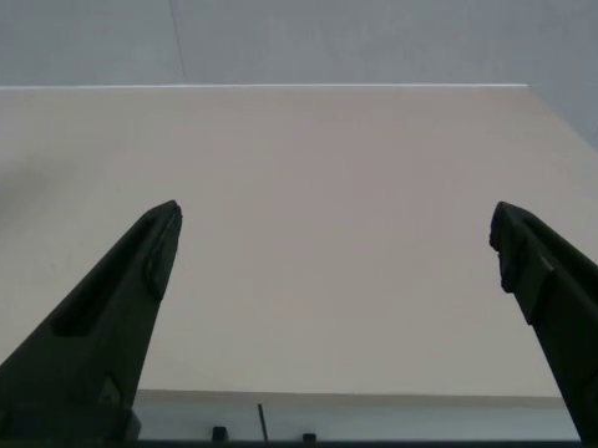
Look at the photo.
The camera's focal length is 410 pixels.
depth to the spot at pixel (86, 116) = 617 millimetres.
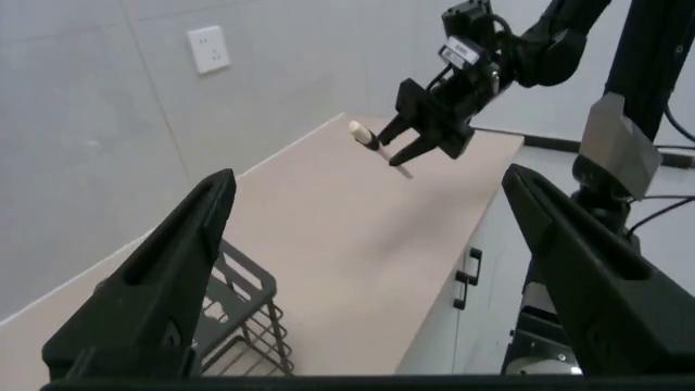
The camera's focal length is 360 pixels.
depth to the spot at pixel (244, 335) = 492 millimetres.
